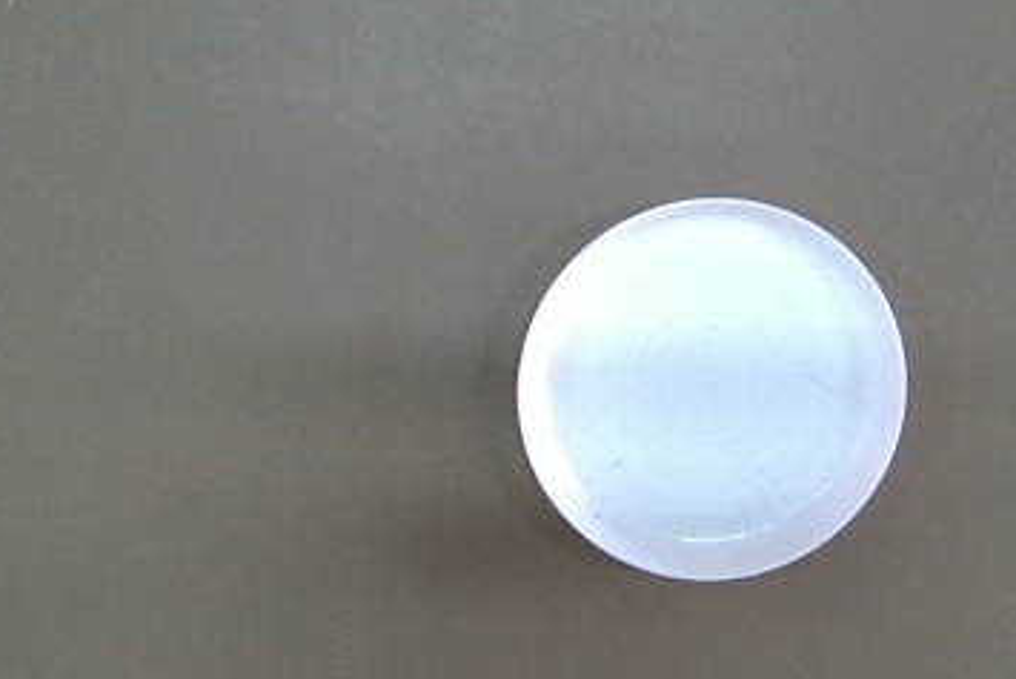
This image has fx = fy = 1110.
the white plate at [714, 371] physical width	18.6 centimeters
estimated depth of the white plate at [714, 371]	54.3 centimeters
